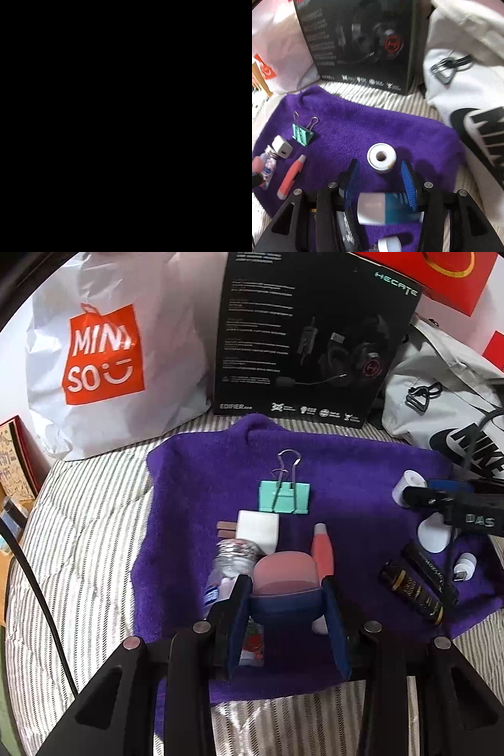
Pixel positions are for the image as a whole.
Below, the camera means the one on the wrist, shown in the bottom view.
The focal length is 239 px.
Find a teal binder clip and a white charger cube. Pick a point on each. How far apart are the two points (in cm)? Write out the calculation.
Teal binder clip: pixel (284, 494), depth ~ 19.8 cm
White charger cube: pixel (258, 529), depth ~ 16.3 cm
Difference across the image ~ 3.3 cm
Depth difference = 19.8 - 16.3 = 3.5 cm
Straight-line distance = sqrt(difference across the image**2 + depth difference**2) = sqrt(3.3**2 + 3.5**2) = 4.8 cm
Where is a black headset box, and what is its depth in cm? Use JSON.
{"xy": [310, 337], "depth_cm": 19.8}
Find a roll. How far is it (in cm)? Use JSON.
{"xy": [406, 485], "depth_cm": 22.1}
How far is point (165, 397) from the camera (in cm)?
19.3
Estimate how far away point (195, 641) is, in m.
0.07
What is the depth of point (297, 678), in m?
0.14
